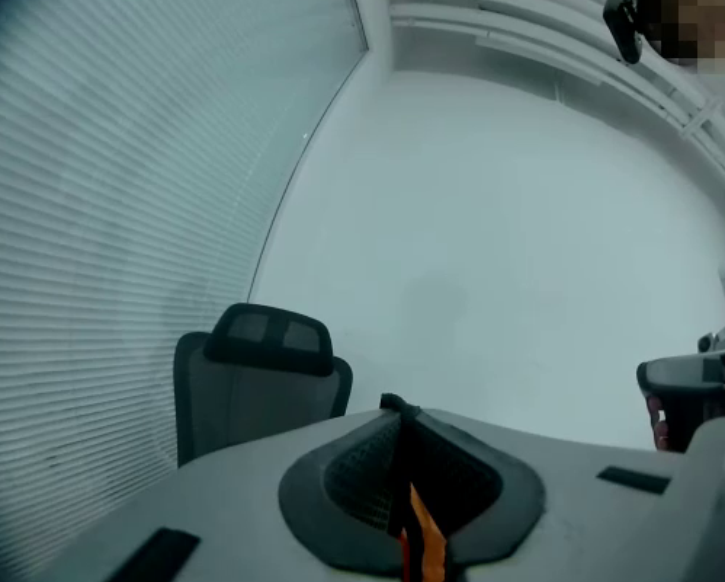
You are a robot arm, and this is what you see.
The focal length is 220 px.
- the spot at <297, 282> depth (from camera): 99.5 cm
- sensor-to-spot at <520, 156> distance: 82.6 cm
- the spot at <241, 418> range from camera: 51.8 cm
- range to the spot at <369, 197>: 99.8 cm
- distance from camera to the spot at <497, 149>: 86.4 cm
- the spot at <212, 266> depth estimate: 61.7 cm
